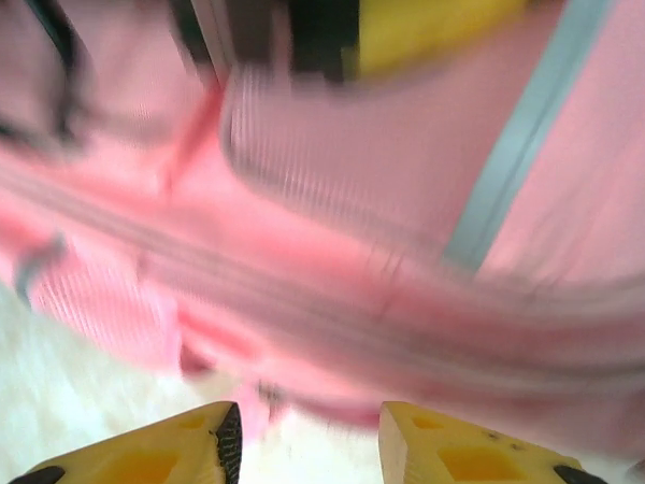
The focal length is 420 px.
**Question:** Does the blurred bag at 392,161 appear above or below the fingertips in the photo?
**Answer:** above

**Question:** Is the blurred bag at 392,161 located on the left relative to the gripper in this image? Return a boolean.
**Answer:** false

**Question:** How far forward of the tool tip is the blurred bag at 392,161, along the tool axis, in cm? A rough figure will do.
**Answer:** 6

